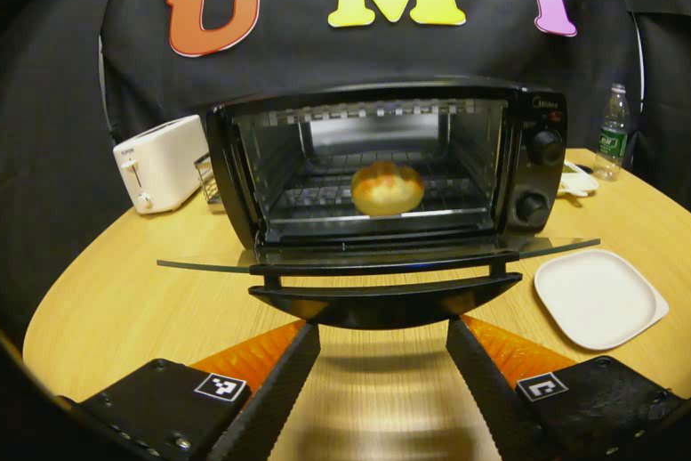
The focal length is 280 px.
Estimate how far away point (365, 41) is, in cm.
53.8
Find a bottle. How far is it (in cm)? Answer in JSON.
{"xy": [614, 128], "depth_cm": 37.4}
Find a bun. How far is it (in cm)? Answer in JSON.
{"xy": [385, 183], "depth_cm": 26.5}
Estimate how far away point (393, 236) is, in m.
0.285
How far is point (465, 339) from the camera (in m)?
0.112
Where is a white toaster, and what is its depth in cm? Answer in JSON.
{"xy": [156, 157], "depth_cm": 35.0}
